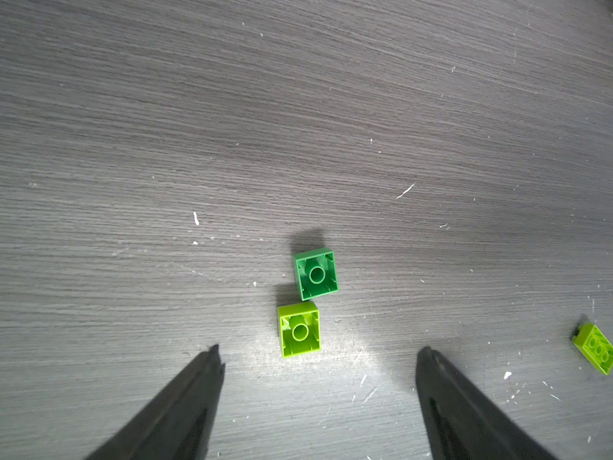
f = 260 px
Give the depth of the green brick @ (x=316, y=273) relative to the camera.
21.4 centimeters
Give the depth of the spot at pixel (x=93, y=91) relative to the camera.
17.9 centimeters
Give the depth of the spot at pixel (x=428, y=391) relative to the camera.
8.2 centimeters
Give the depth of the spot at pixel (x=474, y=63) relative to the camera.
25.0 centimeters
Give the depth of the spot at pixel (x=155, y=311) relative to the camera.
20.1 centimeters
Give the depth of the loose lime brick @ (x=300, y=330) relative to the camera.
21.2 centimeters
